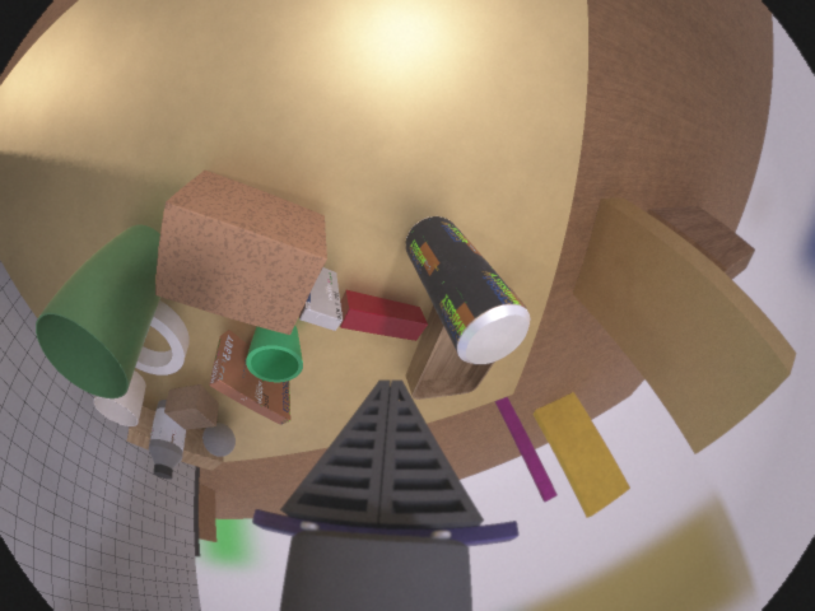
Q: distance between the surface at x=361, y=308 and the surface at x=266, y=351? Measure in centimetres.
about 12 cm
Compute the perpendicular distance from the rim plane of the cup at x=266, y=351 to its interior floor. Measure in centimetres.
about 4 cm
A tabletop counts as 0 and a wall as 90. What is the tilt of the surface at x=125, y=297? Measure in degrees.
about 87°
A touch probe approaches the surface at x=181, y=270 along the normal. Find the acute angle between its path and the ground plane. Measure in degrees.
about 90°
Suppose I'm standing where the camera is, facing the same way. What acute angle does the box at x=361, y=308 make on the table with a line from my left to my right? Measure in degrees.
about 28°
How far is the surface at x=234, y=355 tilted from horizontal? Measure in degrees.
about 90°
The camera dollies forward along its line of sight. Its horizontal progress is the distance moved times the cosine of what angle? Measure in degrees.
about 46°
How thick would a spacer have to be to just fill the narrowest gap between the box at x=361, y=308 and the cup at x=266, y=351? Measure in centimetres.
about 5 cm
